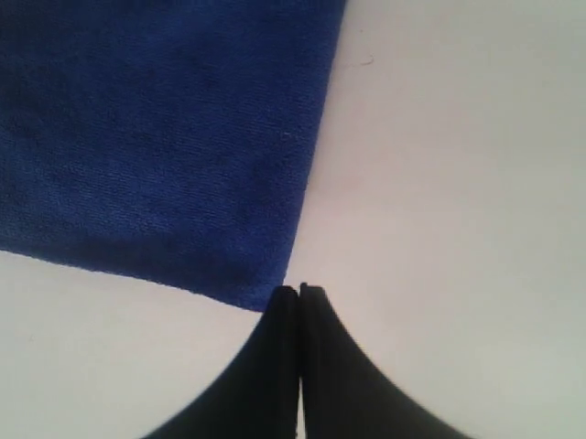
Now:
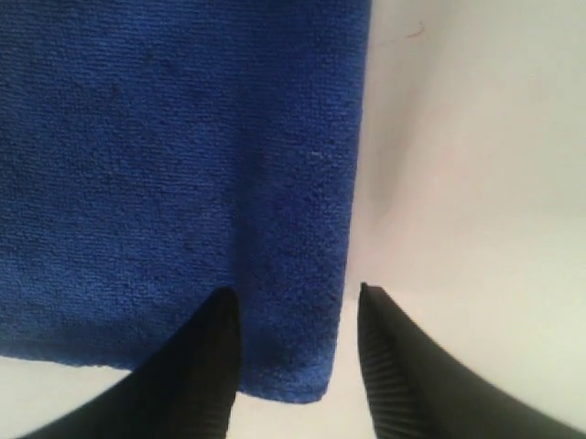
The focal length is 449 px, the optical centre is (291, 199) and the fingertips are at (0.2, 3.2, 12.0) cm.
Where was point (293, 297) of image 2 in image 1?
[258, 233]
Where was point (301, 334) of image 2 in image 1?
[261, 260]
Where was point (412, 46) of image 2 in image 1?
[364, 71]
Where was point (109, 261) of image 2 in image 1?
[128, 195]
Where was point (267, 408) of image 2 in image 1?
[227, 311]
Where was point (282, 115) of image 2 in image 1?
[267, 105]
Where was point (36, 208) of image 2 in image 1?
[80, 149]
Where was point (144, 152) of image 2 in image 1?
[166, 119]
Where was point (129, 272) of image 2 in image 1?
[141, 205]
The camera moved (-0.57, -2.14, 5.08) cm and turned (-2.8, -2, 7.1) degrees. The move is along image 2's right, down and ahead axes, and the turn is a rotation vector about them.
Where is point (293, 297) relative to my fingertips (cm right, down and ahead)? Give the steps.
Match in image 1: (258, 233)
Lens distortion: small
Without the rotation = (258, 233) rotated by (2.8, 2, -7.1) degrees = (277, 214)
Parallax in y = 214 - 297 = -83 px
Pixels from centre = 214 - 199 = 15 px
Depth = (focal length * move down - pixels from centre * move ahead) / parallax = (449 * (-2.14) - 15 * 5.08) / (-83) = (-960.86 - 76.2) / (-83) = -1037.06 / (-83) = 12.5 cm
Right of the camera = (x - centre x) * depth / focal length = (293 - 291) * 12.5 / 449 = 0.1 cm
Down from the camera = (y - centre y) * depth / focal length = (297 - 199) * 12.5 / 449 = 2.7 cm
Offset = (right, down, depth) - fingertips = (0.1, 2.7, 12.5) - (0.2, 3.2, 12.0) = (-0.1, -0.5, 0.5) cm
Between the fingers? maybe
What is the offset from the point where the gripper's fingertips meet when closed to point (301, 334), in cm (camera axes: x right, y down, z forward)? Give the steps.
Match in image 1: (261, 260)
Lens distortion: small
Without the rotation = (261, 260) rotated by (2.8, 2, -7.1) degrees = (283, 240)
Parallax in y = 240 - 334 = -94 px
Pixels from centre = 240 - 199 = 41 px
Depth = (focal length * move down - pixels from centre * move ahead) / parallax = (449 * (-2.14) - 41 * 5.08) / (-94) = (-960.86 - 208.28) / (-94) = -1169.14 / (-94) = 12.4 cm
Right of the camera = (x - centre x) * depth / focal length = (301 - 291) * 12.4 / 449 = 0.3 cm
Down from the camera = (y - centre y) * depth / focal length = (334 - 199) * 12.4 / 449 = 3.7 cm
Offset = (right, down, depth) - fingertips = (0.3, 3.7, 12.4) - (0.2, 3.2, 12.0) = (0.1, 0.5, 0.4) cm
Between the fingers? yes
